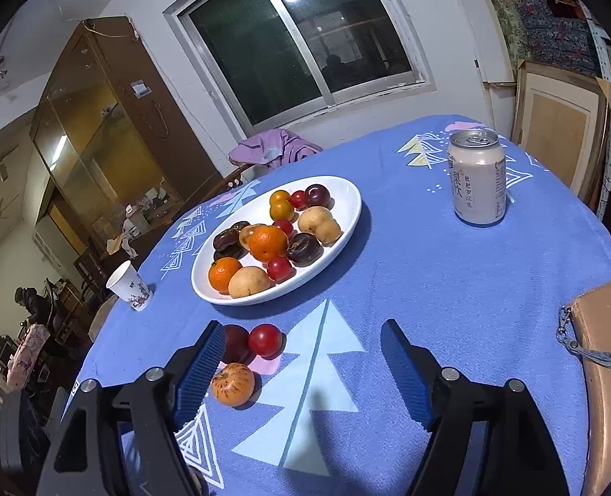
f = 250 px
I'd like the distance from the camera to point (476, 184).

0.196m

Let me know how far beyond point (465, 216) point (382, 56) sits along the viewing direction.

0.813m

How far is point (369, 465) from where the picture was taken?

0.114m

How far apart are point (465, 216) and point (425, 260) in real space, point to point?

0.070m

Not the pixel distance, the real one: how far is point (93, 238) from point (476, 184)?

2.323m

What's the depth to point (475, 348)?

0.142m

